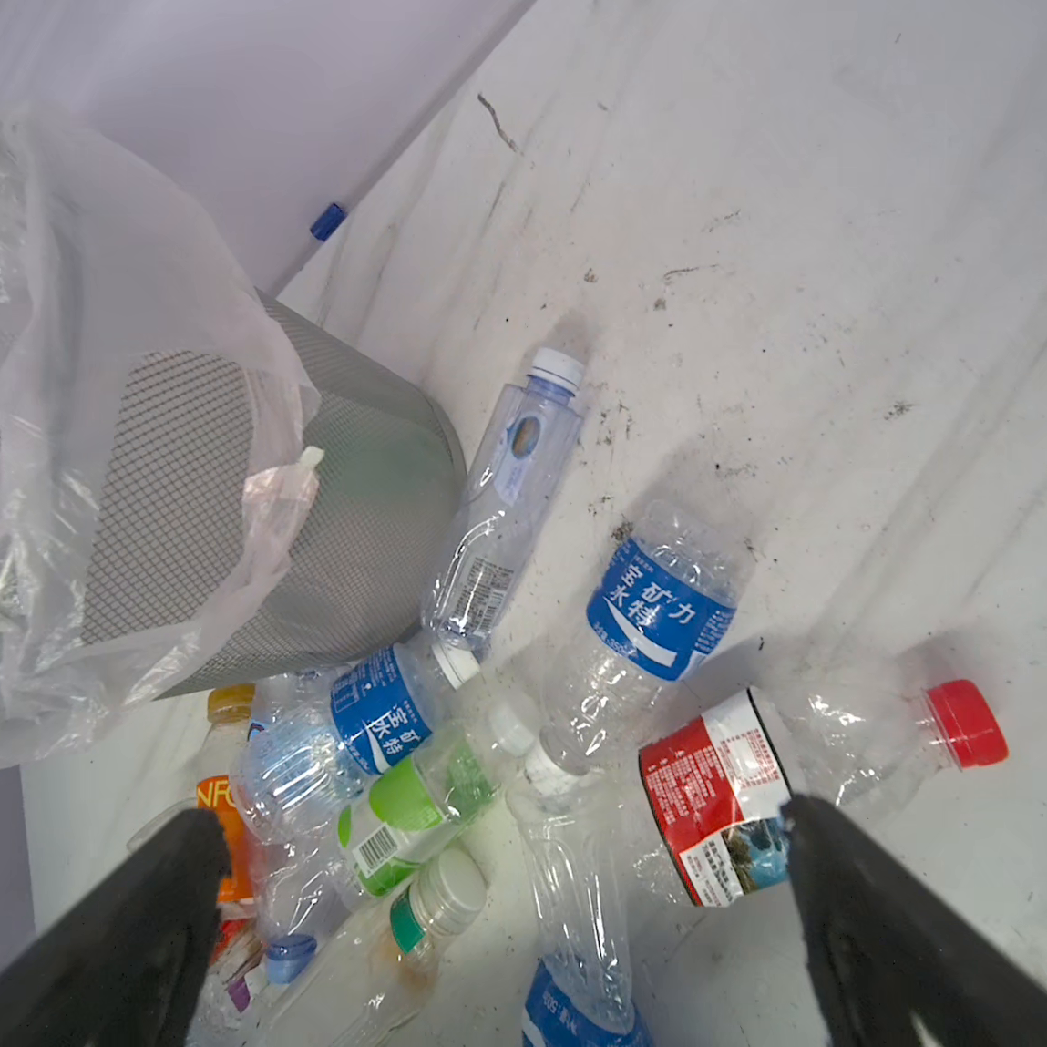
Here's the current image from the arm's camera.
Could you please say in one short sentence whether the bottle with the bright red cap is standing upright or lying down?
It is lying down on its side.

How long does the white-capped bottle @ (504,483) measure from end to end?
About 0.185 meters

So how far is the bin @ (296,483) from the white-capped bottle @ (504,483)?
About 0.140 meters

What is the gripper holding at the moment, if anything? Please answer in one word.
Nothing

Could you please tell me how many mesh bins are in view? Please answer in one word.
One

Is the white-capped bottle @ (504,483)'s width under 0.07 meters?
Yes

